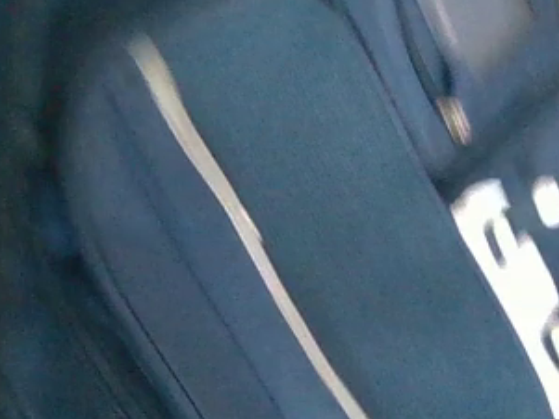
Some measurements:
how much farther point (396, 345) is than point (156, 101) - 4.1 cm
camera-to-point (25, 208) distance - 18.9 cm
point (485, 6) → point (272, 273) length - 21.1 cm
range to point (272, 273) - 22.3 cm
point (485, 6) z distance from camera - 36.8 cm
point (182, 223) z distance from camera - 20.8 cm
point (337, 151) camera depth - 26.3 cm
